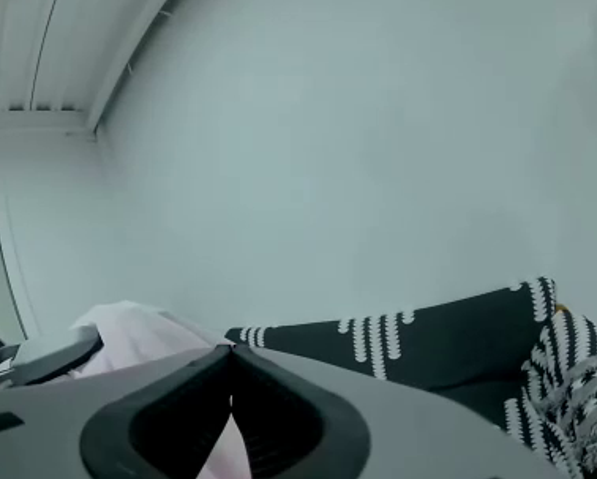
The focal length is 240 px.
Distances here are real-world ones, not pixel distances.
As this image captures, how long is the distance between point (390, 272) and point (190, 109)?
1.342 meters

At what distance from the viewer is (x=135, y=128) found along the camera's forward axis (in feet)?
4.720

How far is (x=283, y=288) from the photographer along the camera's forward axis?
1.167 metres

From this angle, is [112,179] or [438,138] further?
[112,179]

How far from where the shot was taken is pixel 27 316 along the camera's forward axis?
919 mm

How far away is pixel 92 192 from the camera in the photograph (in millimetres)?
1544

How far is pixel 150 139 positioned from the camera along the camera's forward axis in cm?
138.5

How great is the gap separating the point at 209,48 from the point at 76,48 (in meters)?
1.145

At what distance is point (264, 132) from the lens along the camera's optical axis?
103.6 centimetres

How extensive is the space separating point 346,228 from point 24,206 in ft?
7.327

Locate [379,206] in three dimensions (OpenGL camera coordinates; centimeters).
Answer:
(30.7, 12.1, -91.0)

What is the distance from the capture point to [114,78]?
1274mm

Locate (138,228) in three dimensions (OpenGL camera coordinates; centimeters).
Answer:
(-130.4, 8.3, -166.2)

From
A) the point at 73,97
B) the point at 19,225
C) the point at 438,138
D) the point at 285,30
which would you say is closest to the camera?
the point at 438,138

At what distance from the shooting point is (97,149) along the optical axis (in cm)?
165.9

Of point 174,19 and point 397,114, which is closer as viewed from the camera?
point 397,114

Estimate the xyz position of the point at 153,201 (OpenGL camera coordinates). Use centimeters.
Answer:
(-102.9, 27.5, -149.0)

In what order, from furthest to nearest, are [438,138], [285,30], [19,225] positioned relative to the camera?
[19,225] > [285,30] > [438,138]

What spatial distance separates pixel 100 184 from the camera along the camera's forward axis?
5.310 feet

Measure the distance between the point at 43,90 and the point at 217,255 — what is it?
2.099 metres

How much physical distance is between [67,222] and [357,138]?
2097 mm

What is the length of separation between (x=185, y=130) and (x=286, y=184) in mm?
760

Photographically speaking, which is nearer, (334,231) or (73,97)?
(334,231)
